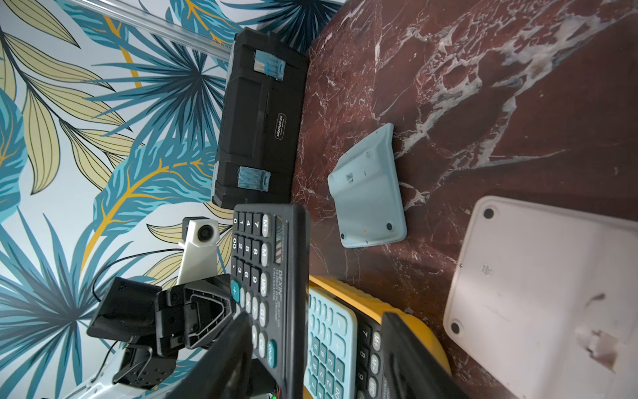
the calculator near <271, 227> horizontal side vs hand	left
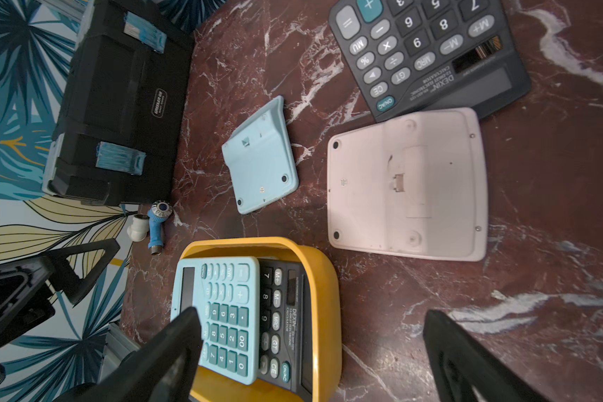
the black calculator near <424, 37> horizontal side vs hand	right
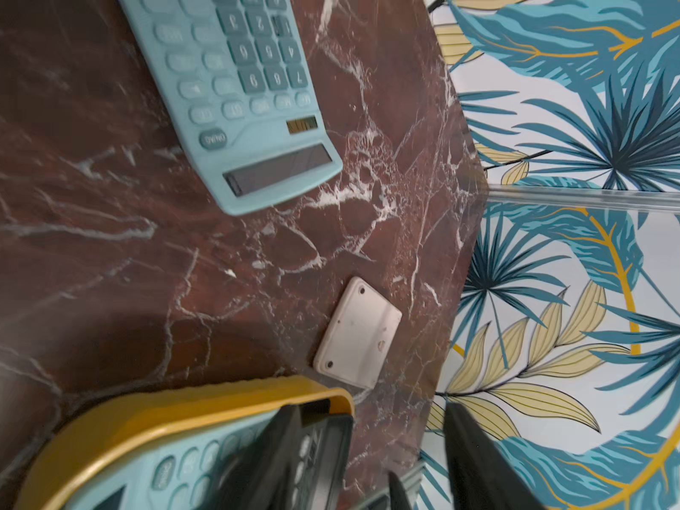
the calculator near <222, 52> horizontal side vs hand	left
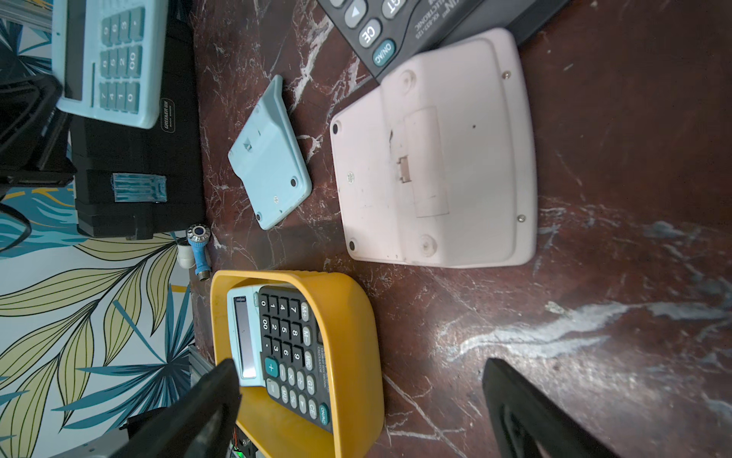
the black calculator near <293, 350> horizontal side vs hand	left
